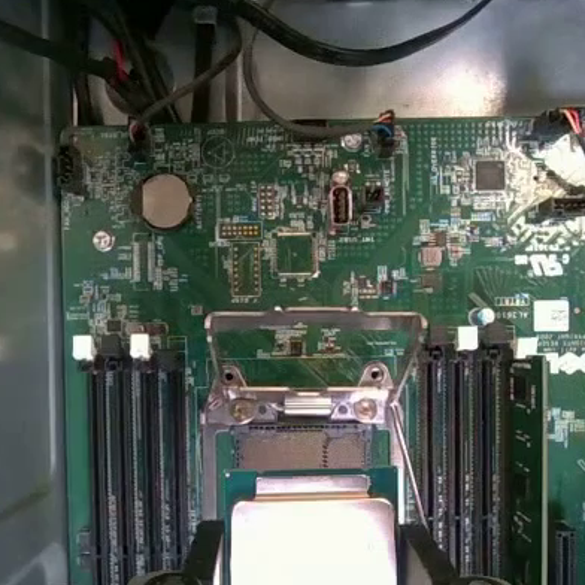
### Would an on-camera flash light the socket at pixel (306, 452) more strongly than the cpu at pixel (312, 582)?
no

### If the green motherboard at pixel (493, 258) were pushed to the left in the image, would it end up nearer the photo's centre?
yes

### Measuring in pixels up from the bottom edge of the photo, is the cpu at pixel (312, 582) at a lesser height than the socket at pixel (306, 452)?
yes

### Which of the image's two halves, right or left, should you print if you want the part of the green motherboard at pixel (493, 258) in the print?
right

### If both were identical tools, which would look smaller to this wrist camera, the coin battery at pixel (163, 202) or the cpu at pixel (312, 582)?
the coin battery

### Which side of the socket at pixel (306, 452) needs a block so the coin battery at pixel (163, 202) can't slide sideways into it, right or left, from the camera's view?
left

